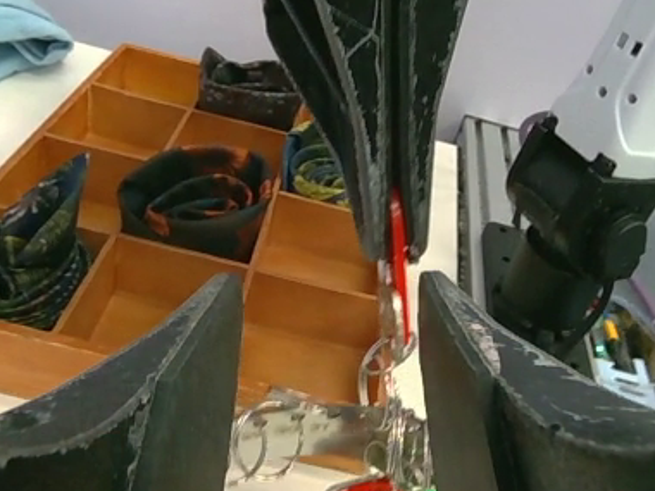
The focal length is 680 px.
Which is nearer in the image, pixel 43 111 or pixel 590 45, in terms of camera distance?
pixel 43 111

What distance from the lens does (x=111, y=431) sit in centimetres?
7.0

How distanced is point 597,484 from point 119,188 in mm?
373

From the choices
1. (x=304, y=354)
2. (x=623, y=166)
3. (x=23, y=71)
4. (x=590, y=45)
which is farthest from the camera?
(x=590, y=45)

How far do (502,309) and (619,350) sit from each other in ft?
0.318

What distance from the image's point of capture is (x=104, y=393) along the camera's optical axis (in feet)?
0.281

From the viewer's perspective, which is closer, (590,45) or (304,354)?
(304,354)

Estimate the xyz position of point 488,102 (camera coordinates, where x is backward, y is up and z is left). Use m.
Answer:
(-0.726, 0.157, -0.177)

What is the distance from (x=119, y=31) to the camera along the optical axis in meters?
0.728

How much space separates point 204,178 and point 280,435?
0.261 metres

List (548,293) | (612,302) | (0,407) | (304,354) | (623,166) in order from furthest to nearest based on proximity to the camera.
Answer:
(612,302) → (548,293) → (304,354) → (623,166) → (0,407)

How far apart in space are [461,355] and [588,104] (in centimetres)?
33.2

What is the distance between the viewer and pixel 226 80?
0.554 meters

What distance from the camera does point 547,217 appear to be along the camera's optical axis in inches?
16.23

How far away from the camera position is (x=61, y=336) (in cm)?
33.5

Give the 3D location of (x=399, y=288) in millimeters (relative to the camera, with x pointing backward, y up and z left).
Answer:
(-171, -11, -18)

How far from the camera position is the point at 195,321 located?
114 mm

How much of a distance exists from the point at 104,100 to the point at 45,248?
8.82 inches

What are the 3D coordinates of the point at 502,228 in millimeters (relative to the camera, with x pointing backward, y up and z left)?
(-565, 15, -147)

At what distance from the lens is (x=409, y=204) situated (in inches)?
6.46

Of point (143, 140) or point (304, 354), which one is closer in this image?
point (304, 354)

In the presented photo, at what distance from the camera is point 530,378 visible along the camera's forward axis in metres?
0.089

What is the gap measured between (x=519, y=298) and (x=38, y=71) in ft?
1.547
